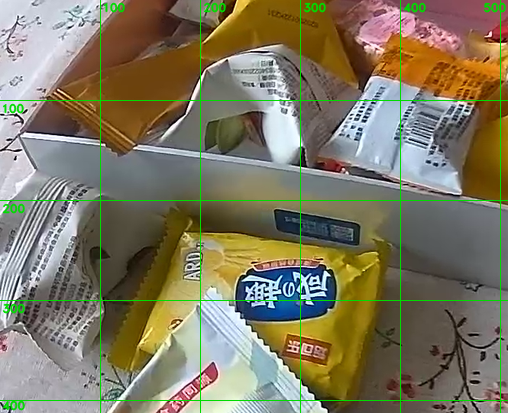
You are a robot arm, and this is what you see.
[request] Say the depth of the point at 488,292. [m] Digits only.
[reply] 0.202
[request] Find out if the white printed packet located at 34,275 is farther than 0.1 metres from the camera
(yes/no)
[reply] yes
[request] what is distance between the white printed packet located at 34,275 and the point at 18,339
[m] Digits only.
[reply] 0.041
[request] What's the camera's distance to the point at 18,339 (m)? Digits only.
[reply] 0.212
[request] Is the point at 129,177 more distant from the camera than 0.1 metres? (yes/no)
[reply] yes
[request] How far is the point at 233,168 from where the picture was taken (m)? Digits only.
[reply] 0.196
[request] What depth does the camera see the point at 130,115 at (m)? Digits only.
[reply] 0.212
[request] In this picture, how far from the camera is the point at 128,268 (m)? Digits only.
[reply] 0.220
